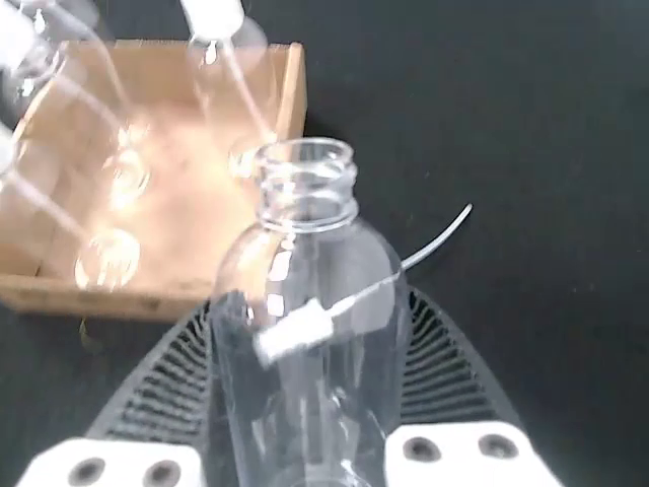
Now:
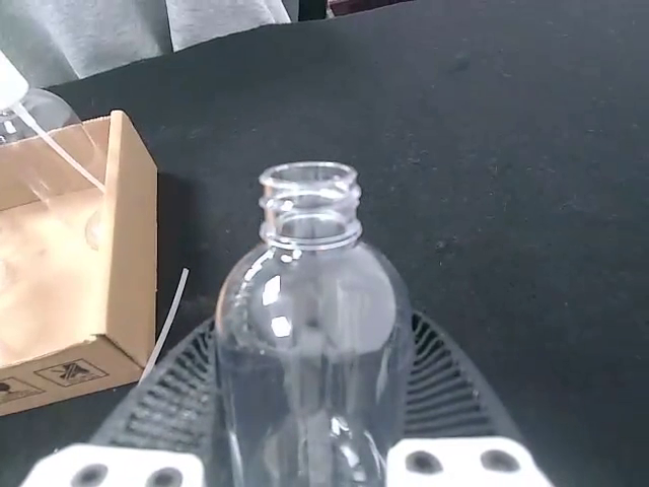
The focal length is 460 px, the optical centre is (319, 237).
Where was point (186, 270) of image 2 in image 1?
hidden
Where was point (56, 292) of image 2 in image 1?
[194, 211]
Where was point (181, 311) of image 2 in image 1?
hidden
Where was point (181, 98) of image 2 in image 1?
[341, 42]
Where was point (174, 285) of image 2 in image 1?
hidden
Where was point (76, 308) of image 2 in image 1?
[211, 233]
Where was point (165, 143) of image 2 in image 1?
[318, 88]
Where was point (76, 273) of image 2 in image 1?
[215, 198]
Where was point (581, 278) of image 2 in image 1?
out of view
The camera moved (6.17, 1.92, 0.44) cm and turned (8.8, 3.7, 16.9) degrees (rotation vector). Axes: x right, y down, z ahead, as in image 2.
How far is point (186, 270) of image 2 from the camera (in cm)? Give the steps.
Match in image 1: hidden, so can't triangulate
Depth by eye ≈ 25.7 cm
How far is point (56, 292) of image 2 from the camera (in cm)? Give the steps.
Match in image 1: (194, 211)
Lens distortion: small
With the camera's turn undone = (194, 211) rotated by (-8.8, -3.7, -16.9) degrees = (169, 324)
Parallax in x = 169 - 56 = 113 px
Pixels from centre = 169 - 319 = -150 px
Depth = (focal length · move right - pixels from centre · move ahead) / parallax = (460 · 6.17 - (-150) · 0.44) / 113 = (2838.2 - (-66)) / 113 = 2904.2 / 113 = 25.7 cm
